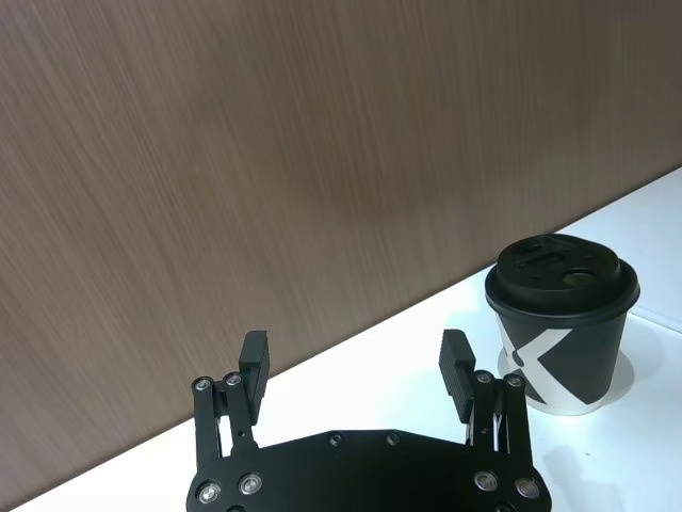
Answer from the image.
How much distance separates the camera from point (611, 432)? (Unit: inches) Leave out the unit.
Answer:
10.7
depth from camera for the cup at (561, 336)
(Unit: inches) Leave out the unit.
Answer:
9.8
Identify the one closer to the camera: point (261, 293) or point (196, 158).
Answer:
point (196, 158)
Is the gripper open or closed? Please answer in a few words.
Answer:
The gripper is open.
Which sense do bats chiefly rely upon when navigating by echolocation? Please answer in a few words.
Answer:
Their sense of hearing.
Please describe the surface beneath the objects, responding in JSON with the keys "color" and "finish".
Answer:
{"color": "white", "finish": "smooth"}
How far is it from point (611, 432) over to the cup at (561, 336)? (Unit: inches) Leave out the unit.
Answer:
3.3
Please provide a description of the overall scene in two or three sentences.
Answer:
A black robotic gripper extends into view from the bottom of the photo, above a bright white surface. To the right stands a disposable cup with a black lid and a black and white pattern. A brown panel with a wood-grain finish fills the upper part of the view.
